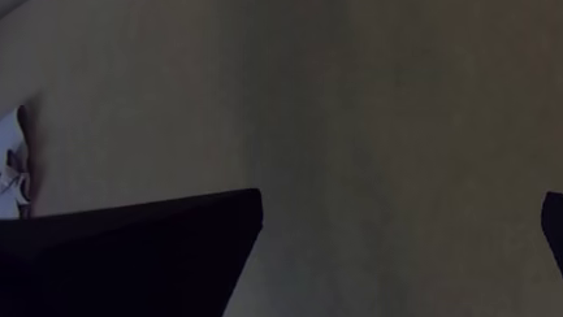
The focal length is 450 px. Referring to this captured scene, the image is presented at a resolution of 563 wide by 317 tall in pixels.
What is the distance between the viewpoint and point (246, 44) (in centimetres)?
35.1

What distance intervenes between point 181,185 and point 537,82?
273 millimetres

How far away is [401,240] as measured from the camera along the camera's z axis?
0.898 ft

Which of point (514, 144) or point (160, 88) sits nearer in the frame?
point (514, 144)

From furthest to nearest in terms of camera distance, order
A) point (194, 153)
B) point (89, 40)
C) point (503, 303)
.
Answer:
point (89, 40) → point (194, 153) → point (503, 303)

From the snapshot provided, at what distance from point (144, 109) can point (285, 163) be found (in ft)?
0.485

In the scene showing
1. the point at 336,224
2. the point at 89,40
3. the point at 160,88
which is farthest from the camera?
the point at 89,40

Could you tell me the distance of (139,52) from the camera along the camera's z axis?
40.2cm

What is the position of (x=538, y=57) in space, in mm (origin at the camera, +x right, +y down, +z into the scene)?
(169, -65, 255)

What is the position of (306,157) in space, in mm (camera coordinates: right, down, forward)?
(17, -1, 311)

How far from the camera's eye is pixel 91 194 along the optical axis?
1.291 ft

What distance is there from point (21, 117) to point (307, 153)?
36.7cm

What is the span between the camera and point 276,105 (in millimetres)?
328

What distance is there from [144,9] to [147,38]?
35mm

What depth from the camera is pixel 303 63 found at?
0.326 metres

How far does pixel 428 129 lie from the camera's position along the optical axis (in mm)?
279

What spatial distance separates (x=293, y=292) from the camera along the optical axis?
297mm

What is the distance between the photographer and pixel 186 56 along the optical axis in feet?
1.232

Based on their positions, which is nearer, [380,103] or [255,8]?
[380,103]

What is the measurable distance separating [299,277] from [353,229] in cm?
5.0

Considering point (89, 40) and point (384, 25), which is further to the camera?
point (89, 40)

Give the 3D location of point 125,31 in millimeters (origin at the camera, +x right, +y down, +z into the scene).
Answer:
(-162, -118, 418)

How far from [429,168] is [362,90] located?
0.237 ft
